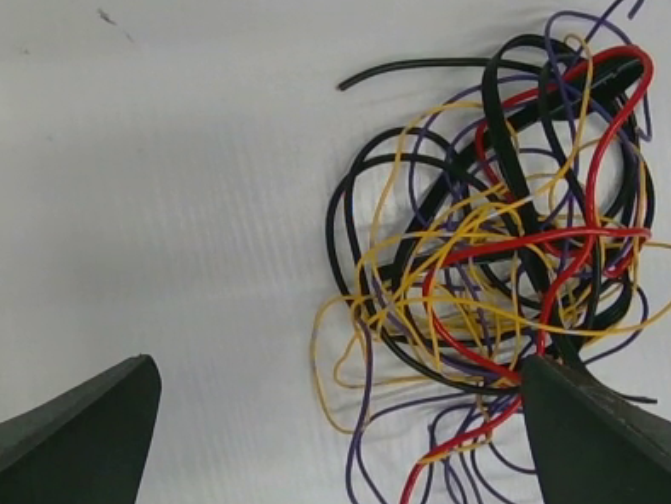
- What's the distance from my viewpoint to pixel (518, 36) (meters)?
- 0.269 m.
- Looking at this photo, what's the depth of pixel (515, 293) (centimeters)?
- 25.8 cm.
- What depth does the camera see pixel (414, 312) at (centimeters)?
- 27.5 cm.
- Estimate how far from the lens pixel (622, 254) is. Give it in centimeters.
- 24.6 cm.
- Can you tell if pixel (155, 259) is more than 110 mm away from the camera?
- Yep.
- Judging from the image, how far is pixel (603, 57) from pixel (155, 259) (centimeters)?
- 18.5 cm.
